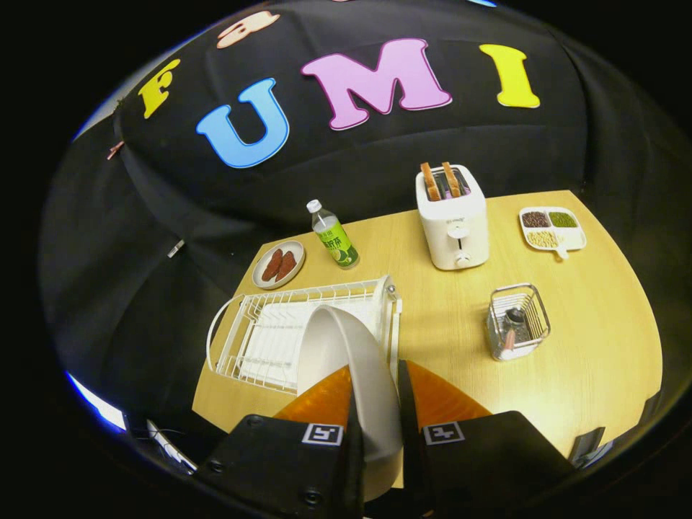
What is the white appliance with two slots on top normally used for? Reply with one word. Toasting
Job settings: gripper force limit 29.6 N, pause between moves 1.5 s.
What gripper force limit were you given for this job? 29.6 N
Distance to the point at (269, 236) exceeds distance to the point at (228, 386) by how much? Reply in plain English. 17.5 inches.
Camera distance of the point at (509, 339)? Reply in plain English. The point at (509, 339) sits about 10.1 inches away.
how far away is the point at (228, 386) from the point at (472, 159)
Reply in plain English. Roughly 39.2 inches in a straight line.
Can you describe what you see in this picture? A gripper with orange fingers holds a white object over a wooden table that has a dish rack, a bottle, a toaster, a wire basket and some food on it, with colorful letters on a black curtain behind.
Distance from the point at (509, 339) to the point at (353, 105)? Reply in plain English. It's about 27.1 inches.
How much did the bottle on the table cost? I can't tell from a photo.
